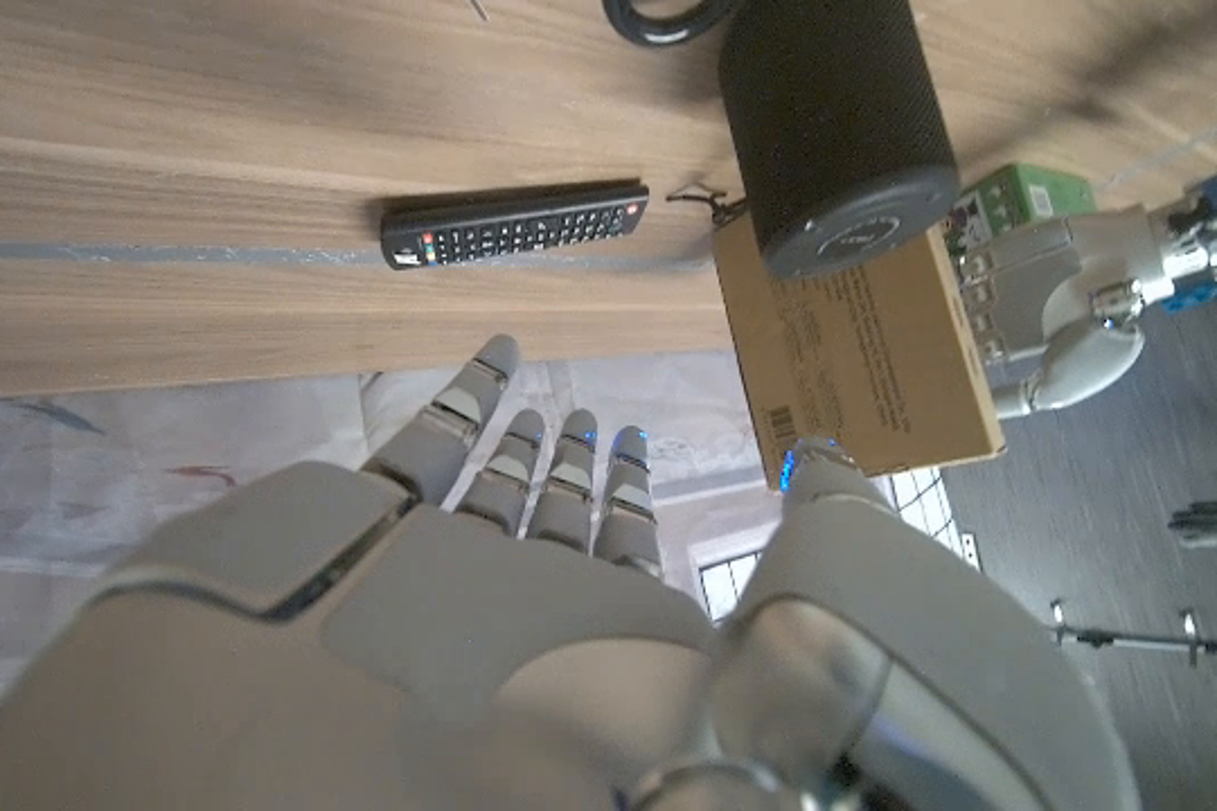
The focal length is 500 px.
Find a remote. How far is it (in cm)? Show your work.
Pixel: (517, 226)
Endpoints: (379, 235), (644, 213)
Size in pixels = sqrt((644 - 379)**2 + (235 - 213)**2) = 266 px
Real size ~ 17.0 cm
Depth = focal length * real size / size in pixels = 500 * 17.0 / 266 = 32.0 cm
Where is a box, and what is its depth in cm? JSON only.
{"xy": [866, 350], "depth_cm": 33.8}
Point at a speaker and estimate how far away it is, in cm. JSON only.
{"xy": [832, 125], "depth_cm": 19.7}
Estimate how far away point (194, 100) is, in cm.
20.6
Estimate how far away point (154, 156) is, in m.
0.23
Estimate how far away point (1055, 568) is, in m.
1.76
